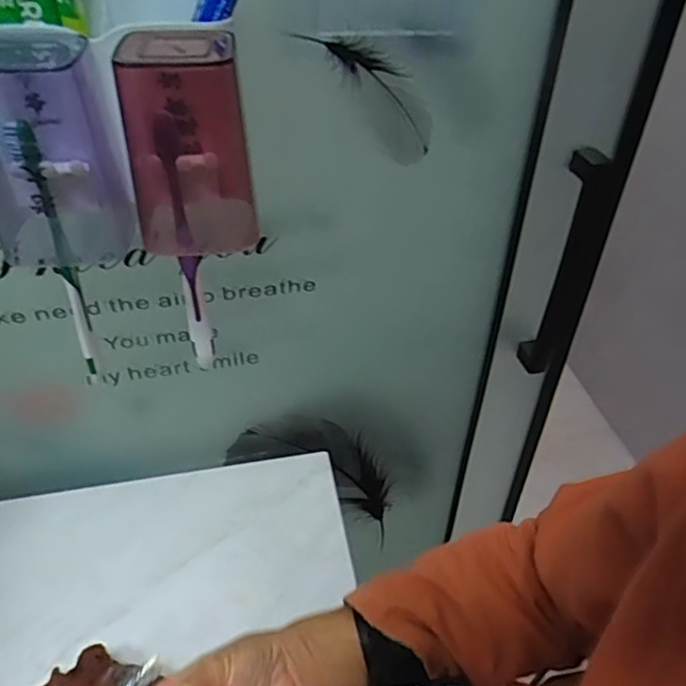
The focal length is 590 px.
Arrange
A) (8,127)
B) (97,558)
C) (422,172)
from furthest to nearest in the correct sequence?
(97,558) > (422,172) > (8,127)

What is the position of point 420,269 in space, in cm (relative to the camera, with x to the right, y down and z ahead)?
(8.0, -7.6, 60.6)

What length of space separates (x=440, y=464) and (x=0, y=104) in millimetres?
636

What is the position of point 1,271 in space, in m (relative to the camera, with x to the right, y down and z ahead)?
(-0.270, -0.056, 0.464)

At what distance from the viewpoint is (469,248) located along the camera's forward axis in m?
0.59

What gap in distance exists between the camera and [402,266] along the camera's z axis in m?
0.60

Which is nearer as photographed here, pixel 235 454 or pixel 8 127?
pixel 8 127

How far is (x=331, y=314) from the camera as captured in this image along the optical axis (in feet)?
2.09

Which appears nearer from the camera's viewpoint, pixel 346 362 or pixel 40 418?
pixel 40 418

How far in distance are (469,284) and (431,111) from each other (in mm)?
223

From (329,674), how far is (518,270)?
42.0 centimetres

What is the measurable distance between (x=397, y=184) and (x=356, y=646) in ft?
1.15

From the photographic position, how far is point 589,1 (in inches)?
17.59

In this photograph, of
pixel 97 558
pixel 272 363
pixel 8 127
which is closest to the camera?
pixel 8 127

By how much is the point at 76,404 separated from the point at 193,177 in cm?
32.5

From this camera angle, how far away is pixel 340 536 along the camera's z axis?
0.58m

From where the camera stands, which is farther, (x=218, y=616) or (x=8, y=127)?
(x=218, y=616)

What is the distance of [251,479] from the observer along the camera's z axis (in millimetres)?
636

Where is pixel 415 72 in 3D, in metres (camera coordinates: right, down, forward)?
(0.052, -0.197, 0.428)

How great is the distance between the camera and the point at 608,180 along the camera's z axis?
0.54m

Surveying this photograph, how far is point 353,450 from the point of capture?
0.69 metres

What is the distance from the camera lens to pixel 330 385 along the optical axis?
700 millimetres

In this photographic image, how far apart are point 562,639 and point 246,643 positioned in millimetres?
195
